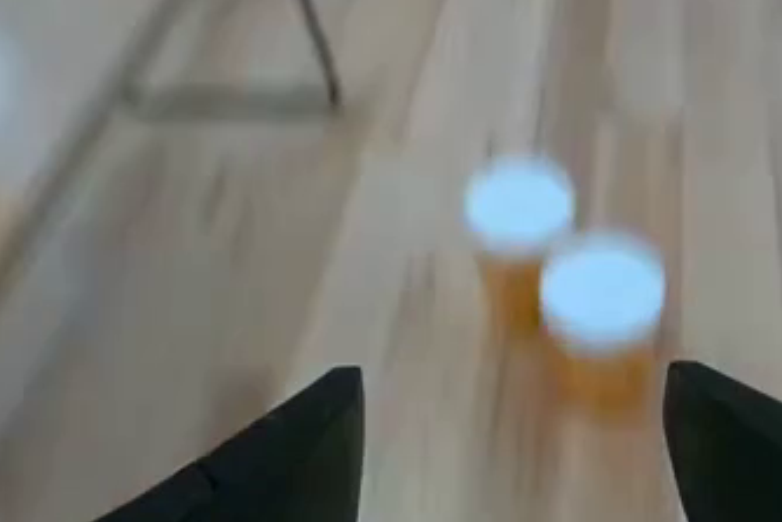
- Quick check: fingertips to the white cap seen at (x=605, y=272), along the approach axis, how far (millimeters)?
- Estimated 165 millimeters.
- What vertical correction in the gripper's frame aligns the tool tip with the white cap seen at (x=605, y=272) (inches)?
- The gripper should go 1.6 inches down.
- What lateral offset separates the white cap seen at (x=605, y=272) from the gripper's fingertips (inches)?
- Probably 1.9 inches to the right.
